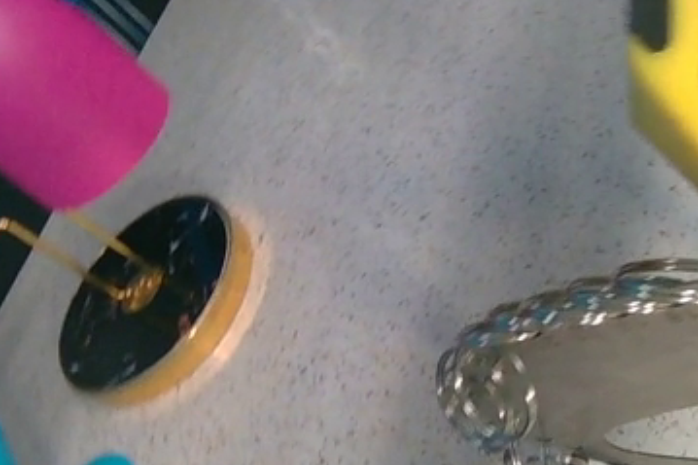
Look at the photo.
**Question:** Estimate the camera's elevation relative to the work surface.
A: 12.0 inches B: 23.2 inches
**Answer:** A

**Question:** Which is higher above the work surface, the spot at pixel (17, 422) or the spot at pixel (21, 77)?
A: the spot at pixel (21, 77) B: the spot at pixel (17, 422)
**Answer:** A

